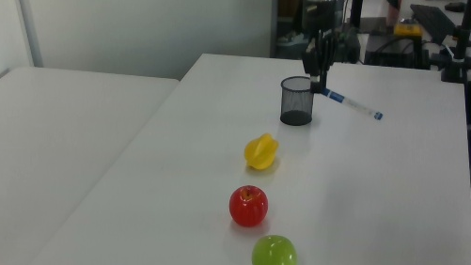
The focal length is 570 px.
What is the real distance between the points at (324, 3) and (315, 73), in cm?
13.4
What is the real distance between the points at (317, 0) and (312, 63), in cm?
11.3
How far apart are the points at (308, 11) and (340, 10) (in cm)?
5.9
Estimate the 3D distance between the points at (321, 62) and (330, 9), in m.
0.101
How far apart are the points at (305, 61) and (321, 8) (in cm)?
9.8
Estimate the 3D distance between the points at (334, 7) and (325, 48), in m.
0.077
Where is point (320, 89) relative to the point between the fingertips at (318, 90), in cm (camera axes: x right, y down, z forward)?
-0.1, 0.2, -2.0
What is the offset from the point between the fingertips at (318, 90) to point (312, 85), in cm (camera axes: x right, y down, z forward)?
-1.7, -0.5, -2.1
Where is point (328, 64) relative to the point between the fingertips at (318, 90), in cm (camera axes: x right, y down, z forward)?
1.6, -4.8, -2.0
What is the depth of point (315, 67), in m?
1.094
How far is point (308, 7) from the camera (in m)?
1.066
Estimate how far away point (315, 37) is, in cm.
108.1
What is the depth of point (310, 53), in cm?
107.4
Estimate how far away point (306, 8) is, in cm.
107.2
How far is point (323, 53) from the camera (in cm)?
110.2
